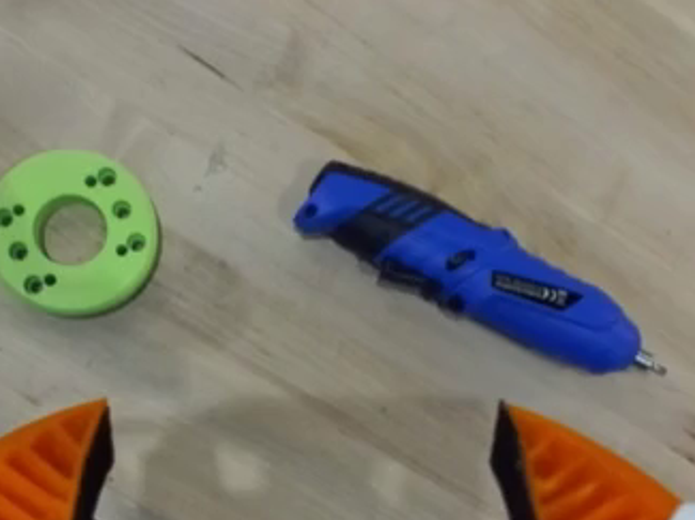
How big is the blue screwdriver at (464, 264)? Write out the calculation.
Real span ≈ 20.5 cm
Opposite edges: (309, 189), (644, 351)
Apparent span = √((644 − 309)² + (351 − 189)²) = 372 px
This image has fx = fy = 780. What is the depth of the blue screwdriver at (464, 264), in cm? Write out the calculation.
Distance = focal length × real span / apparent span = 780 × 20.5 / 372 = 43.0 cm
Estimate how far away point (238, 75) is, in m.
0.437
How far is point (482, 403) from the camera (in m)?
0.452
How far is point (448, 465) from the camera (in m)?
0.450
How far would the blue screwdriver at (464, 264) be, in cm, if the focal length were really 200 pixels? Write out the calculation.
Distance = focal length × real span / apparent span = 200 × 20.5 / 372 = 11.0 cm
